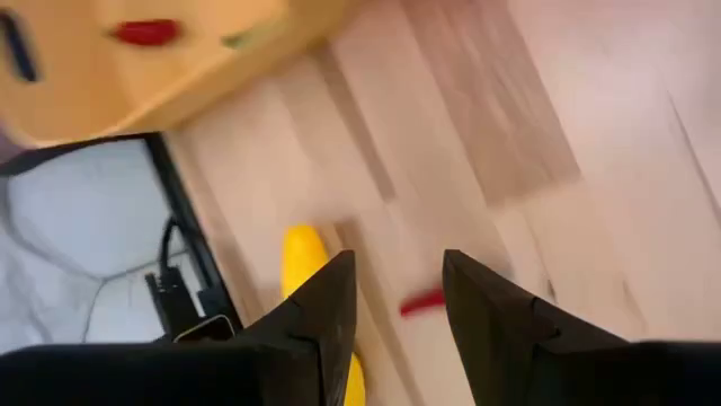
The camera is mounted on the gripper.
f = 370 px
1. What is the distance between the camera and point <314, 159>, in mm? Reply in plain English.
Point <314, 159> sits 223 millimetres from the camera.
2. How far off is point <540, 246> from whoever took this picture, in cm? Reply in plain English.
Measured from the camera, point <540, 246> is 18.4 centimetres away.
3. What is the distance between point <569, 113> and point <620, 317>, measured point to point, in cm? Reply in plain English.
In the real scene, point <569, 113> and point <620, 317> are separated by 10.1 centimetres, point to point.
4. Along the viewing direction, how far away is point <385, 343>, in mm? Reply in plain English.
From the lens, point <385, 343> is about 220 millimetres away.
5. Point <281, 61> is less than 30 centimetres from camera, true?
Yes.
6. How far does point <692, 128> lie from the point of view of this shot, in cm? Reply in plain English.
Seen from the camera, point <692, 128> lies at a depth of 15.7 centimetres.
